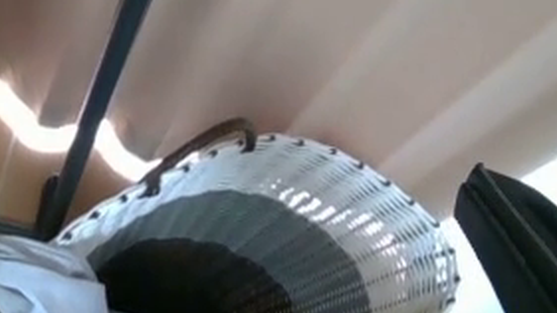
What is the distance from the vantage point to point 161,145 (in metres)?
1.164

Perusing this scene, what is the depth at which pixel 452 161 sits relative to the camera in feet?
3.556

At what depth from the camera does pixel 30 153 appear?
1.061 m

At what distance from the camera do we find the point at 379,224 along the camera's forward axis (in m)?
0.827

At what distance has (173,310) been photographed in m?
1.034

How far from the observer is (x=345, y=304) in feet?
2.958

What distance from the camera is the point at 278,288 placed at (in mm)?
1012

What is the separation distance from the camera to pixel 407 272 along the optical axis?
2.718 feet

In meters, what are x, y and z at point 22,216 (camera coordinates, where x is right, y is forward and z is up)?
(-0.421, 1.013, -0.099)

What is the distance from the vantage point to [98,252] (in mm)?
733

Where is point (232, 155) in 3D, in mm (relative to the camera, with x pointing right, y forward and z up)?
(-51, 718, 0)
